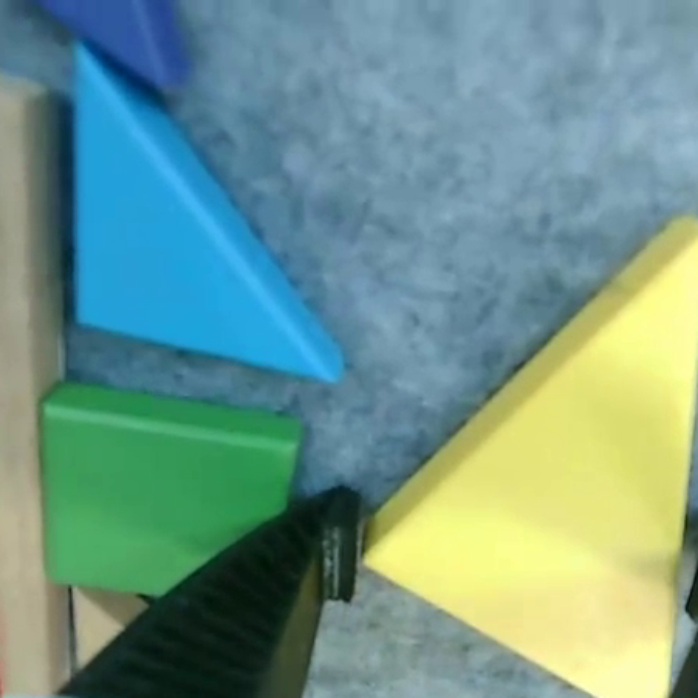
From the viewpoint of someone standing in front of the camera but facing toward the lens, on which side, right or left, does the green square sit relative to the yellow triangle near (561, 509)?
right
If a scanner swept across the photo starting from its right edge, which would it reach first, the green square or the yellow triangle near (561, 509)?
the yellow triangle
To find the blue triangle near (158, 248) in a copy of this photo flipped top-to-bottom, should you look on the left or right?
left
